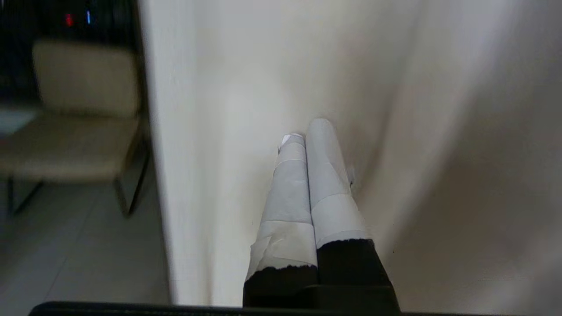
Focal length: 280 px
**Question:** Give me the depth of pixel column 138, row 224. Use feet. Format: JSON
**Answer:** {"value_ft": 5.4}

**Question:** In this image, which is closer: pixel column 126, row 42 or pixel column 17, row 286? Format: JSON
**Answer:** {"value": "pixel column 17, row 286"}

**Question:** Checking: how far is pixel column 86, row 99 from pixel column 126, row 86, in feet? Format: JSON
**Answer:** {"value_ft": 0.8}

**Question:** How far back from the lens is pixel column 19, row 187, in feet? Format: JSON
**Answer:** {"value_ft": 5.6}

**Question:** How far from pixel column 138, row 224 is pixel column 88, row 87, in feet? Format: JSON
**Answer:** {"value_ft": 2.9}

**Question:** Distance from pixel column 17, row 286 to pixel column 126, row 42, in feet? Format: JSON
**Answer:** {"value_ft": 4.8}

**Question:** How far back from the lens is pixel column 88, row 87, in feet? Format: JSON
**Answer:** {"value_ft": 5.5}

